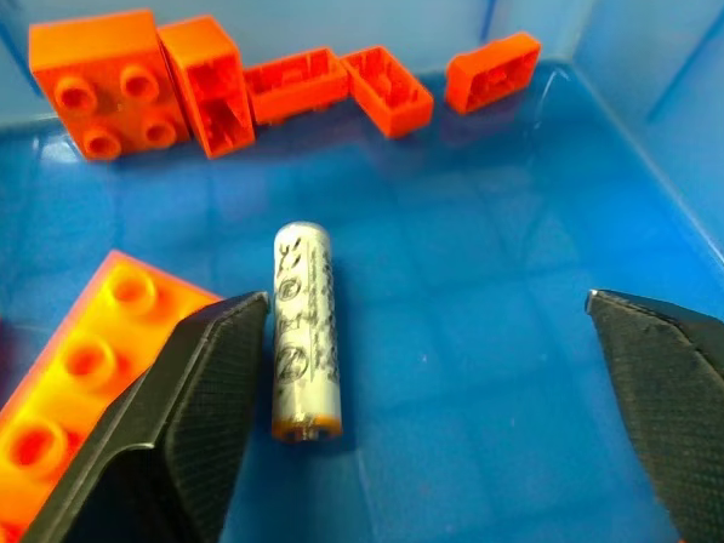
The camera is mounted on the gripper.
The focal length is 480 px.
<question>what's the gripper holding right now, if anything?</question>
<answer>Nothing</answer>
<question>So which is further, the point at (460, 22) or the long orange brick seen at (56, 422)?</question>
<answer>point at (460, 22)</answer>
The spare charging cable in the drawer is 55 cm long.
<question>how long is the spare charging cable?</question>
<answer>55 cm</answer>
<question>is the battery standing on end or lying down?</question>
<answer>Lying down</answer>
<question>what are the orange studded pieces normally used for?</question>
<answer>They click together to build toy models and structures.</answer>
<question>What depth would a depth sensor at the camera report for the point at (579, 403) in centimeters? Leave out the unit.</question>
<answer>10.8</answer>
